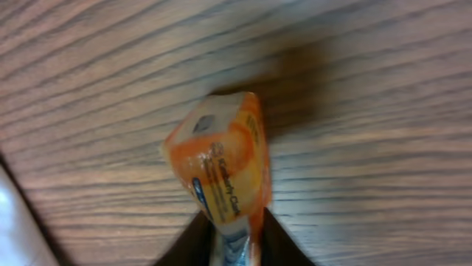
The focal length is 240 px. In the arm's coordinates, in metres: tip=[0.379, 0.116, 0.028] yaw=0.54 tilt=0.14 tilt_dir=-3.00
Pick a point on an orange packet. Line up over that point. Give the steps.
Orange packet: at (215, 154)
Going straight down, the gripper lands at: (233, 219)
Offset right in the picture ≈ -0.002 m
Offset up in the picture ≈ 0.039 m
Picture right, in the arm's axes = (cos(yaw), sin(yaw)) = (cos(0.54), sin(0.54)) = (0.858, 0.514)
Picture up, in the arm's axes = (-sin(yaw), cos(yaw)) = (-0.514, 0.858)
Move = offset right × picture right + offset up × picture up = -0.002 × (0.858, 0.514) + 0.039 × (-0.514, 0.858) = (-0.022, 0.032) m
Target = tip + move = (0.379, 0.116) + (-0.022, 0.032) = (0.357, 0.148) m
Length of the move = √((-0.022)² + 0.032²) = 0.039 m
Lined up already (within 0.02 m)? 0.039 ≥ 0.02, so no
